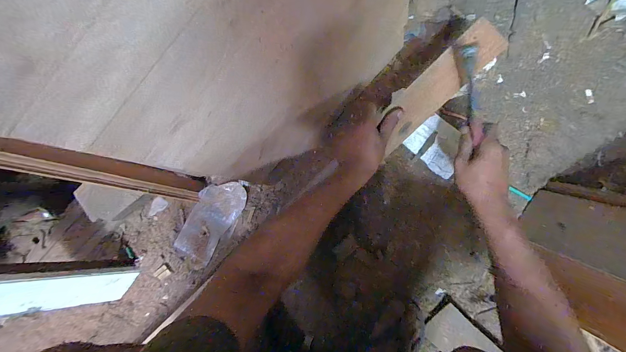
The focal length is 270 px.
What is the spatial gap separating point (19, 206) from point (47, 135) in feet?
2.402

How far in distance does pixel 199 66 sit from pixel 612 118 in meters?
0.811

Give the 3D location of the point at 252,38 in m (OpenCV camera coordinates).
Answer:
(-0.068, -0.154, 0.301)

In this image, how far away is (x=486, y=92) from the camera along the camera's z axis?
2.022 feet

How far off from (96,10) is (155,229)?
65.3cm

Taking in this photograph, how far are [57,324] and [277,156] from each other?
2.866 ft

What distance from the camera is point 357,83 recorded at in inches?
22.45

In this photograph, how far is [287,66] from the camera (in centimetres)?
38.0

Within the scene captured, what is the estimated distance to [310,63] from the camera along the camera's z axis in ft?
1.358

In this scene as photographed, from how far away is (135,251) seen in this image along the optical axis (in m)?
0.750

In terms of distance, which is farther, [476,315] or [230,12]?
[476,315]

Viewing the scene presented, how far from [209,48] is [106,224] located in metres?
0.667

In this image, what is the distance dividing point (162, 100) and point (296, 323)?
56.6 cm

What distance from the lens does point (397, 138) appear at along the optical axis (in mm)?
482

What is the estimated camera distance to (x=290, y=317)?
64.3cm

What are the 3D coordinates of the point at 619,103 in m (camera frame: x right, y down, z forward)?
(0.652, -0.155, 0.574)

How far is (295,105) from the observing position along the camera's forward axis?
47.1cm

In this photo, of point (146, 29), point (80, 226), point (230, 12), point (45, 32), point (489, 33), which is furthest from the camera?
point (80, 226)

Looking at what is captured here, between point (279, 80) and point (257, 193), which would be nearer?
point (279, 80)

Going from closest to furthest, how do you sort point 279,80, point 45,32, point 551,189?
point 45,32 < point 279,80 < point 551,189

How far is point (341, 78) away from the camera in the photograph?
520 millimetres

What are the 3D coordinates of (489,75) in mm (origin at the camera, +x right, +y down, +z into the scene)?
(403, -231, 616)

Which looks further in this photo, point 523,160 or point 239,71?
point 523,160
